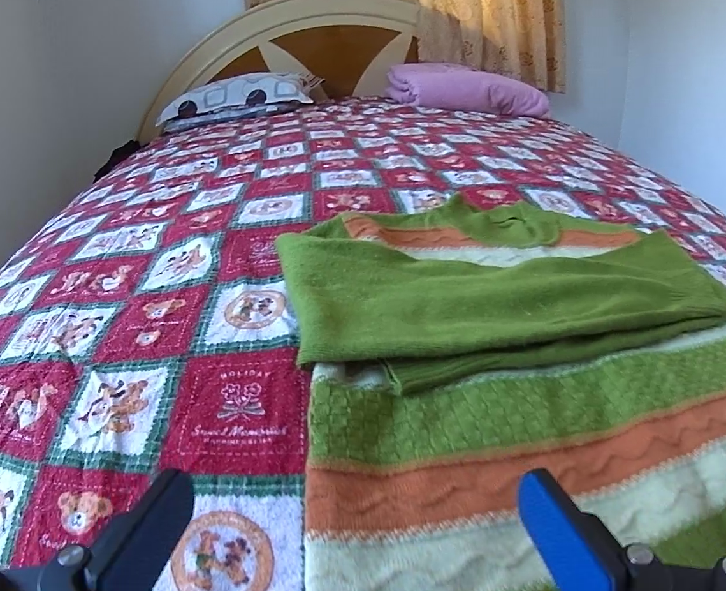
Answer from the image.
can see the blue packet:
no
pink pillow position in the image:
x=466, y=90
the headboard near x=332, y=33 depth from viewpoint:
1.43 m
